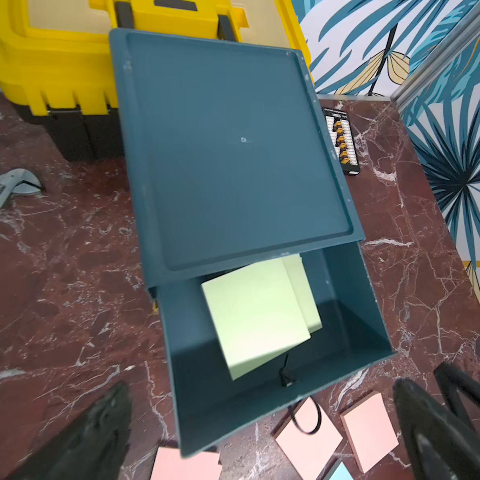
[request] What move in the plane perpendicular to the gripper's axis makes the tool tip face the pink note at column 366, row 422 head-on?
Options: 16.2 cm to the right; 34.0 cm down | 16.2 cm to the right; 34.0 cm up | 16.2 cm to the left; 34.0 cm down | 16.2 cm to the left; 34.0 cm up
[reply] 16.2 cm to the right; 34.0 cm down
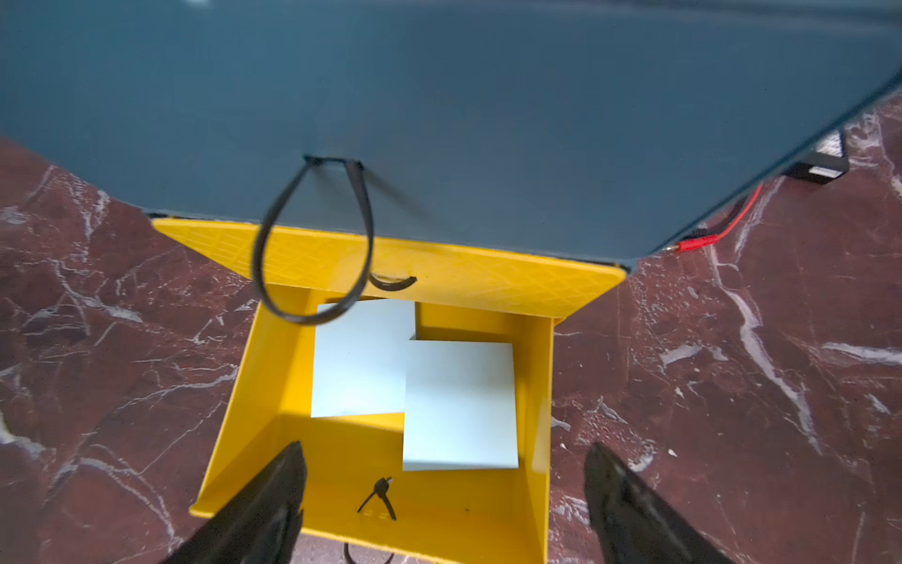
[request] What move in the plane perpendicular to the gripper's axis makes the tool tip face the bottom drawer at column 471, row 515 head-on?
Options: 1.8 cm to the right; 14.1 cm up | 1.8 cm to the right; 14.1 cm down
[reply] 1.8 cm to the right; 14.1 cm down
